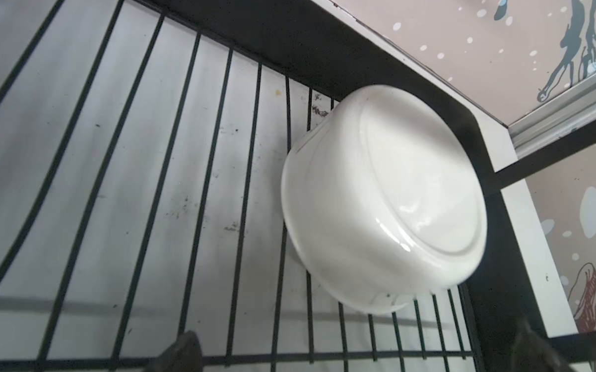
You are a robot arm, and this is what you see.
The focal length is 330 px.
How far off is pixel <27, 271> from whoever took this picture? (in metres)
0.136 metres
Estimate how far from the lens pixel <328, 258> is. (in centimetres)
15.1 centimetres
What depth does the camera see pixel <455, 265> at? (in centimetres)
14.3 centimetres
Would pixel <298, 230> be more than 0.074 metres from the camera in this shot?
yes
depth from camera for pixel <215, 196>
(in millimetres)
181 millimetres
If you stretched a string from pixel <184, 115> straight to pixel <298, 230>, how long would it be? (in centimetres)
8.6 centimetres
